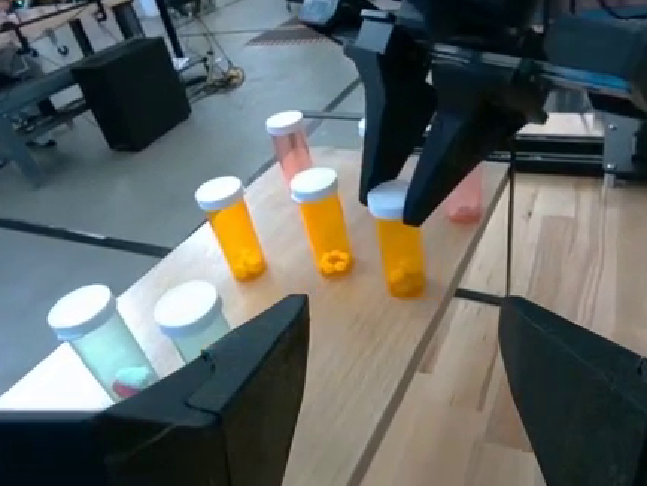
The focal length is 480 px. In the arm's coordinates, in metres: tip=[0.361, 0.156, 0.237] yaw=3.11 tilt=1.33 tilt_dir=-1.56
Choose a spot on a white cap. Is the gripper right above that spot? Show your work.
White cap: at (87, 306)
Where the gripper would land: below the image
Offset right in the image ≈ -0.143 m
Offset up in the image ≈ 0.076 m
Image right, in the arm's axes = (cos(yaw), sin(yaw)) = (cos(3.11), sin(3.11)) = (-1.000, 0.032)
Image up, in the arm's axes = (-sin(yaw), cos(yaw)) = (-0.032, -1.000)
Move = offset right × image right + offset up × image up = -0.143 × (-1.000, 0.032) + 0.076 × (-0.032, -1.000) = (0.141, -0.081) m
New position = tip + move = (0.361, 0.156) + (0.141, -0.081) = (0.502, 0.075) m
Length of the move = √(0.141² + (-0.081)²) = 0.163 m
Lined up (within 0.02 m)? 0.163 ≥ 0.02, so no
